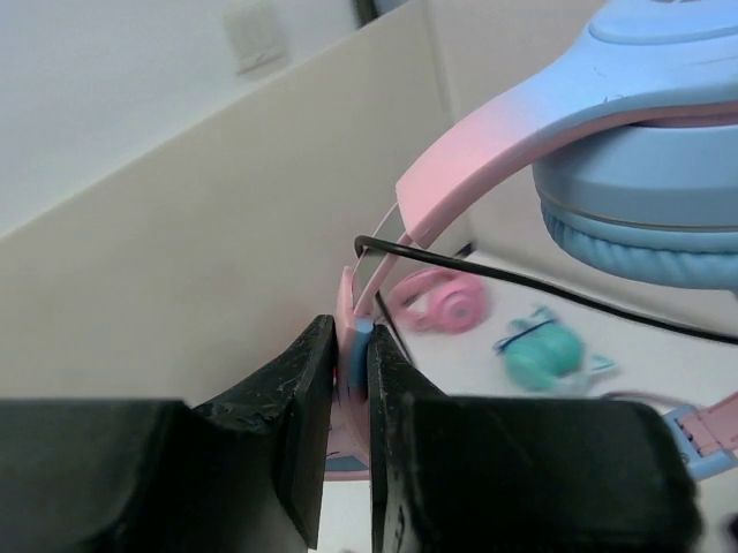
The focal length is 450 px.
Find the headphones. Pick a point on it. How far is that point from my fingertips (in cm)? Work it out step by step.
Where the fingertips would meet: at (350, 331), depth: about 14.9 cm
Headphones: at (457, 298), depth: about 85.6 cm
Ahead = object depth - fingertip depth = 85.6 - 14.9 = 70.7 cm
Right of the fingertips: about 17.2 cm
Down from the fingertips: about 1.8 cm
Straight-line distance = sqrt(ahead^2 + right^2 + down^2) = sqrt(70.7^2 + 17.2^2 + 1.8^2) = 72.8 cm
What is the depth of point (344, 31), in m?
0.79
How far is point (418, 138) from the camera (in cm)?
89.3
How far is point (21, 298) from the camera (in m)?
0.56
